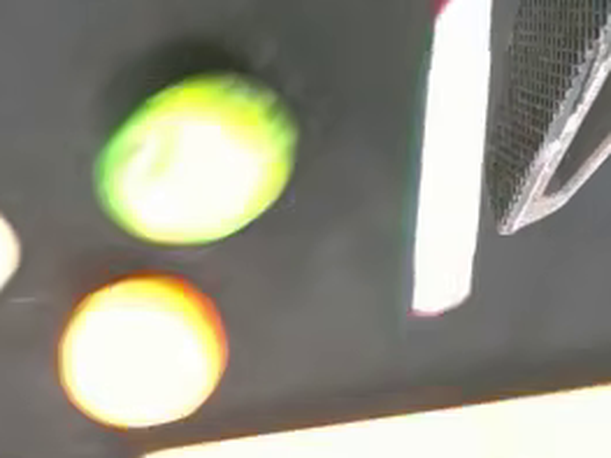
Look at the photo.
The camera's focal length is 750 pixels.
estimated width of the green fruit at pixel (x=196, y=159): 0.082 meters
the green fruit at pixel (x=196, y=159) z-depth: 0.287 meters
